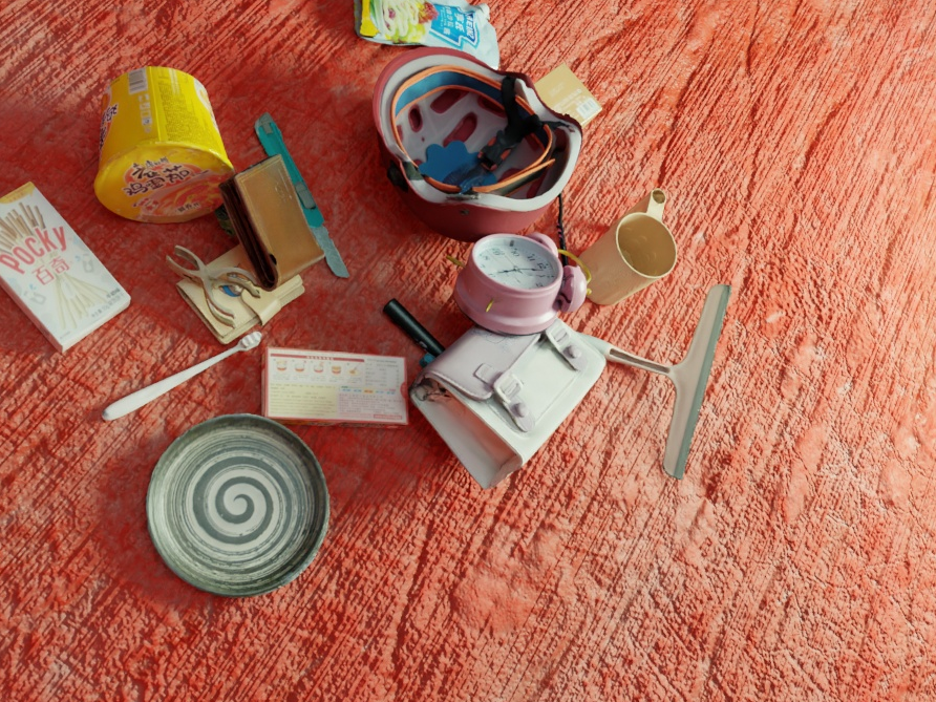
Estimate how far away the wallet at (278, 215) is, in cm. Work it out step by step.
Endpoints: (246, 169), (294, 276)
True span ≈ 12.0 cm
Span in the image = √((294 − 246)² + (276 − 169)²) = 117 px
Focal length ≈ 960 px
Depth = focal length × true span / span in the image = 960 × 12.0 / 117 = 98.5 cm
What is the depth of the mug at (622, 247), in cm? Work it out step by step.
Endpoints: (663, 190), (593, 303)
True span ≈ 16.2 cm
Span in the image = √((663 − 593)² + (303 − 190)²) = 133 px
Depth = focal length × true span / span in the image = 960 × 16.2 / 133 = 116.9 cm
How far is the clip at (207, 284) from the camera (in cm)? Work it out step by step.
Endpoints: (166, 258), (234, 318)
True span ≈ 9.3 cm
Span in the image = √((234 − 166)² + (318 − 258)²) = 91 px
Depth = focal length × true span / span in the image = 960 × 9.3 / 91 = 98.1 cm
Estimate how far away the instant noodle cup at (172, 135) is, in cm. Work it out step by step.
Endpoints: (164, 66), (164, 223)
True span ≈ 16.0 cm
Span in the image = 223 − 66 = 157 px
Depth = focal length × true span / span in the image = 960 × 16.0 / 157 = 97.8 cm
